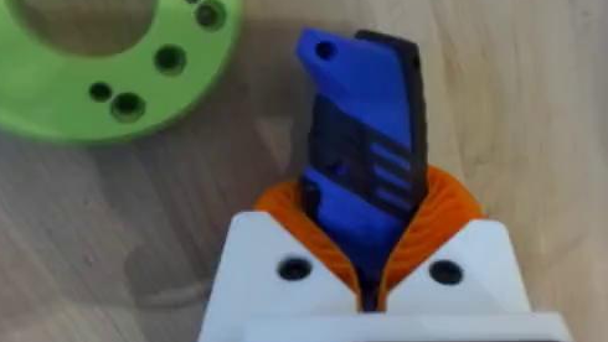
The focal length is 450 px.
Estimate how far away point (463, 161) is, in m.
0.241
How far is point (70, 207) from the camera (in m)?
0.156
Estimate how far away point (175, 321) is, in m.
0.185
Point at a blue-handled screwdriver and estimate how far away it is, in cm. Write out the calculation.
Location: (362, 136)
Edge pixels: (306, 170), (426, 166)
Apparent span = √((426 − 306)² + (170 − 166)²) = 120 px
Real span ≈ 4.4 cm
Depth = focal length × real span ÷ apparent span = 450 × 4.4 ÷ 120 = 16.5 cm
